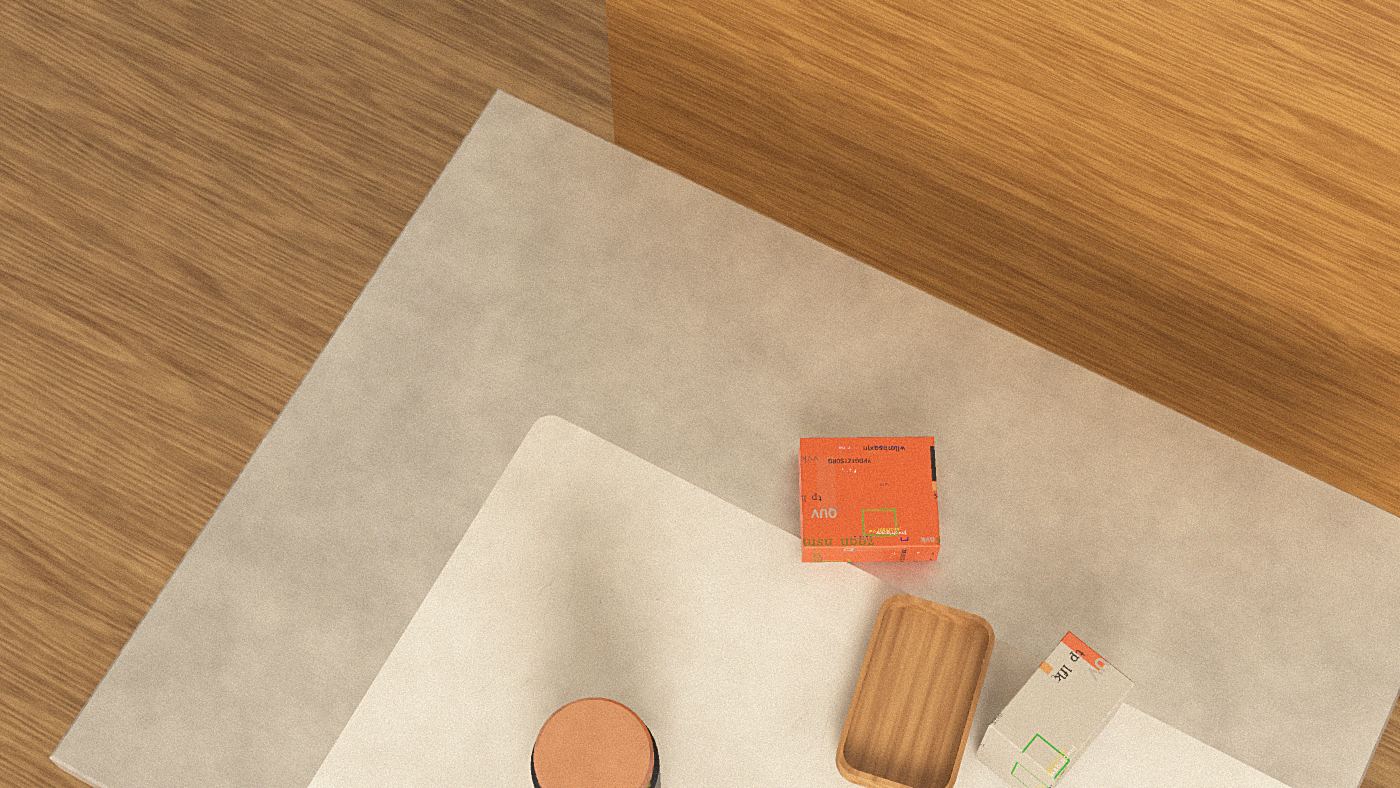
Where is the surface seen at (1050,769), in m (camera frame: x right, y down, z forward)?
(0.202, 0.216, 1.297)

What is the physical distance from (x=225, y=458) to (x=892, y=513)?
114.6cm

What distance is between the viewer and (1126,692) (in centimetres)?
131.6

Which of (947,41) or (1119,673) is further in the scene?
(947,41)

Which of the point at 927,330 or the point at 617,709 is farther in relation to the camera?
the point at 927,330

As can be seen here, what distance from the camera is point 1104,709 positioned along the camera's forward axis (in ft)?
4.30

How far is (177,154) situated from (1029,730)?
59.57 inches

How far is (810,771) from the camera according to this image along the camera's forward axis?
4.500 feet

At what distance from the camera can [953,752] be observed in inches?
54.07

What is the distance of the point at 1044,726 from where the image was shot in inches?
51.47

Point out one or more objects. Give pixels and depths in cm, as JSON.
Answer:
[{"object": "tray", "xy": [915, 696], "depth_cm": 138.7}]

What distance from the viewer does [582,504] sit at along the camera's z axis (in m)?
1.44

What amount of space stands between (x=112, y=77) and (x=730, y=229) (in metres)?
1.27

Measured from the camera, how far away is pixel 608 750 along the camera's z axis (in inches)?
48.23

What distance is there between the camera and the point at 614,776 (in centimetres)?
121.9

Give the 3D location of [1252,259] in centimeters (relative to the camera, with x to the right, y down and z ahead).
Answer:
(38.8, -9.5, 158.4)

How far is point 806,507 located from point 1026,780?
0.22 m

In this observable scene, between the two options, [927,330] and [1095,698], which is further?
[927,330]
